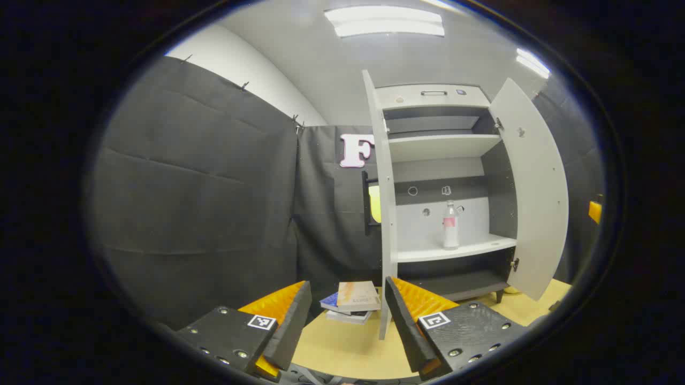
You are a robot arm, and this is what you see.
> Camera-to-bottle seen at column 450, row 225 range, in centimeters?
55.7
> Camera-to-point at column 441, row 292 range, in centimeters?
46.2
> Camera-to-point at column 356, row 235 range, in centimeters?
103.9
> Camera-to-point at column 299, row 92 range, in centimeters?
202.9
